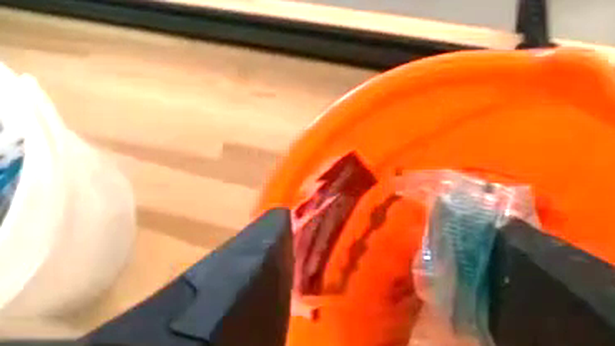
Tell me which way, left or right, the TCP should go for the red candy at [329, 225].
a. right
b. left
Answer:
b
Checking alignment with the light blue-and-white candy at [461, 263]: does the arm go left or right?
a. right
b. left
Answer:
a
